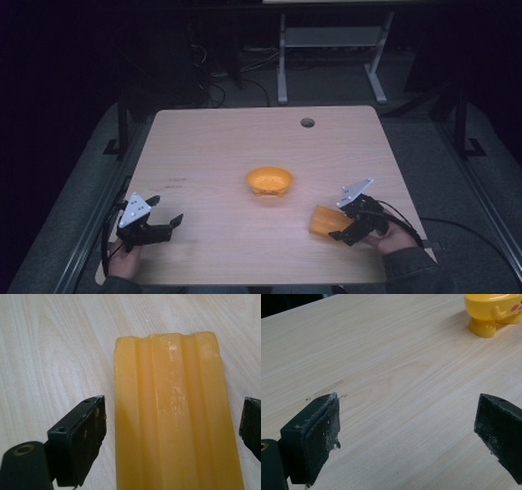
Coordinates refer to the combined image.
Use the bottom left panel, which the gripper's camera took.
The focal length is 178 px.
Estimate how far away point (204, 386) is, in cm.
11.8
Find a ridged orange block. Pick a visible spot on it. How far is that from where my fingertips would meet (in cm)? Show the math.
Where the fingertips would meet: at (169, 402), depth ≈ 11.2 cm
Ridged orange block: at (174, 412), depth ≈ 11.3 cm
Forward = object depth − fingertip depth = 11.3 − 11.2 = 0.1 cm
Right of the fingertips ≈ 0.4 cm
Down from the fingertips ≈ 0.7 cm
Straight-line distance = √(forward² + right² + down²) = √(0.1² + 0.4² + 0.7²) = 0.8 cm
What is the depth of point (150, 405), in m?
0.114
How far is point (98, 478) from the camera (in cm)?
13.0
